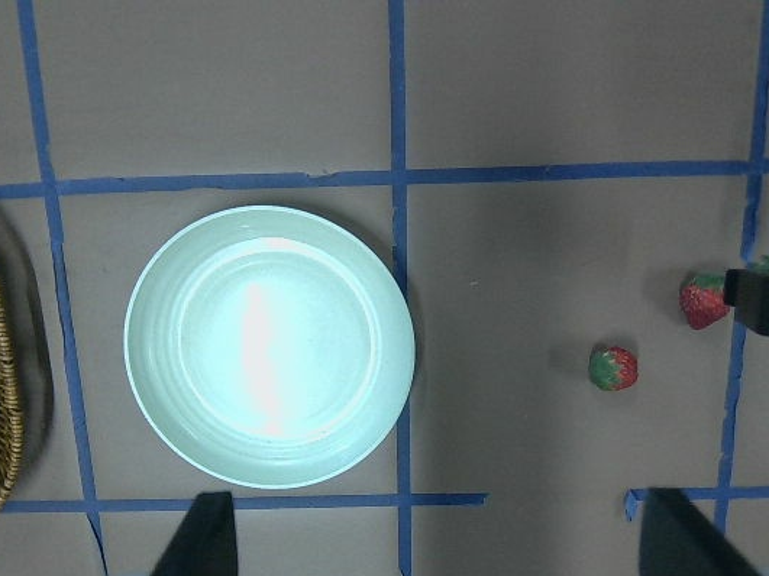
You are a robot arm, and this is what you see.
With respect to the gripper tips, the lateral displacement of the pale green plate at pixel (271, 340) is 10.0 cm to the left.
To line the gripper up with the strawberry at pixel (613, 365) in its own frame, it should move 13.3 cm to the right and 3.6 cm down.
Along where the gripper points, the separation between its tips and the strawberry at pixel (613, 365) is 29.7 cm.
